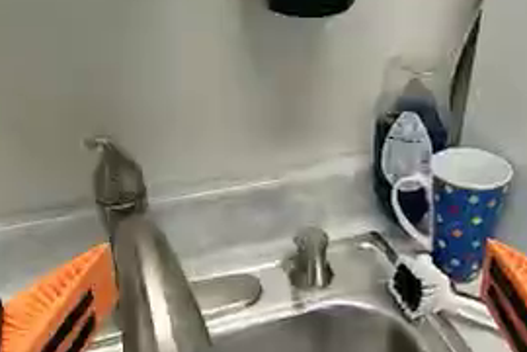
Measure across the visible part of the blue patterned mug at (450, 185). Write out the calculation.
True size ≈ 12.7 cm
Edge pixels: (429, 249), (463, 147)
Size in the image = sqrt((463 - 429)^2 + (249 - 147)^2) = 108 px
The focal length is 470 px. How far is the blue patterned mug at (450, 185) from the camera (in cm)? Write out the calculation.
Distance = focal length * true size / size in the image = 470 * 12.7 / 108 = 55.3 cm
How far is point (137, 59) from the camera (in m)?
0.505
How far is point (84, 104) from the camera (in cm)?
50.8
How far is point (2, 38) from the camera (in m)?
0.455
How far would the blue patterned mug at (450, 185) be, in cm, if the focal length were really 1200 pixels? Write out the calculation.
Distance = focal length * true size / size in the image = 1200 * 12.7 / 108 = 141.1 cm
